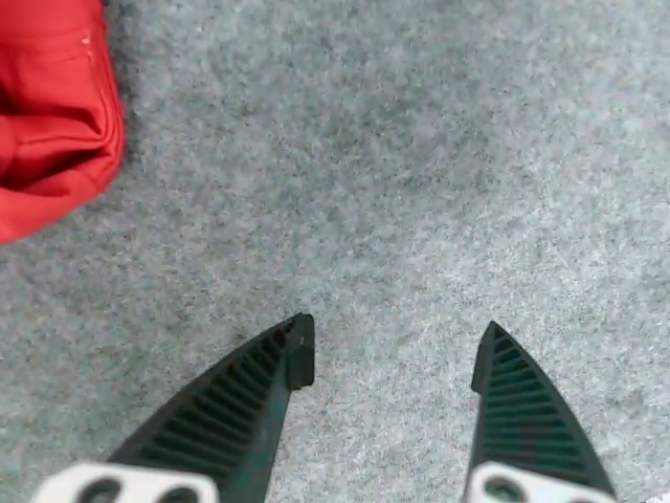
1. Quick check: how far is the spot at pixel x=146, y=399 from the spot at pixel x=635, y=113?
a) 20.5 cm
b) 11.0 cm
a)
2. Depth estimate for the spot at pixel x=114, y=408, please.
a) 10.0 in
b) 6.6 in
b)
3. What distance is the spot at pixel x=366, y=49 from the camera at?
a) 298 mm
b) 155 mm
b)
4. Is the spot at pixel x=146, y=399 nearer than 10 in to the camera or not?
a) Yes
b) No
a)
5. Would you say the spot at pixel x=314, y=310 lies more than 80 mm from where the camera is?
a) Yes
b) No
a)
